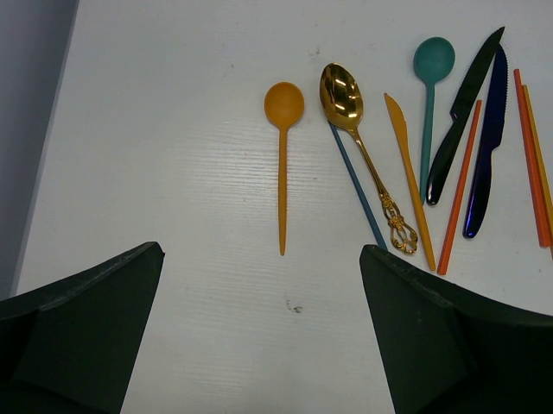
If a gripper meant to grasp the rightmost of the orange spoon near (282, 98) or the black knife near (471, 85) in the image slipped onto the other one, which did it end up grasping?
Answer:
the orange spoon
If the image were spun half a turn in its own plane, would the yellow knife near (396, 116) lie to the left or right of the orange spoon near (282, 98)?
Answer:
left
Suppose the gold spoon near (340, 95) gets packed so it sits right over the black knife near (471, 85). In the photo, does the gold spoon near (340, 95) move left or right?
Answer:
right
After flipping this image so top swaps with bottom, is the teal spoon near (435, 55) on the right or left?
Answer:
right
